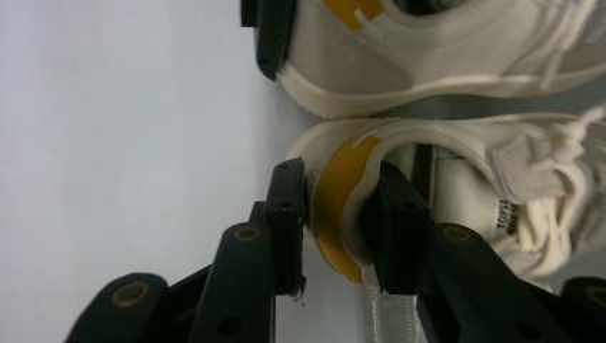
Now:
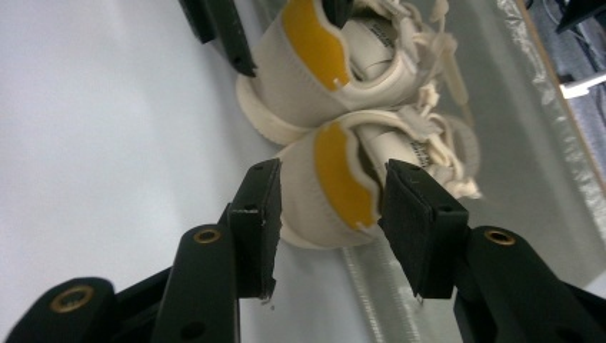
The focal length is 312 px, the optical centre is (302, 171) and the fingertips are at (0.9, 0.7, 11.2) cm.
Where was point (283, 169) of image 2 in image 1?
[307, 167]
